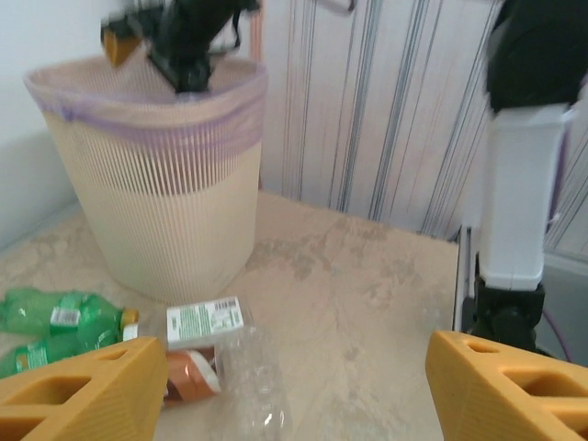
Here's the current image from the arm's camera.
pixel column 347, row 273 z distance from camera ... 59.7 cm
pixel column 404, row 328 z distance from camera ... 51.1 cm
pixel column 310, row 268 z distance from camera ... 60.4 cm
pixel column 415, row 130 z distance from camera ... 67.2 cm
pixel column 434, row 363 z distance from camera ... 9.0 cm
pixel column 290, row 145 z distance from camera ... 79.7 cm
